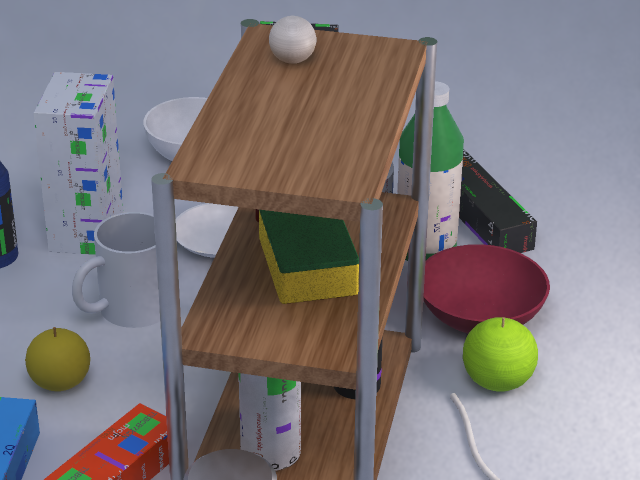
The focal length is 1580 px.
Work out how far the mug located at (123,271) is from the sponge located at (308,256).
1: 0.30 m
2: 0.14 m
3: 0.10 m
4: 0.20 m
1
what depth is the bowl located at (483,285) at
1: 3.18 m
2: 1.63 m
2
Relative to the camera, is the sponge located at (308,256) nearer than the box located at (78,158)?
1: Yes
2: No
1
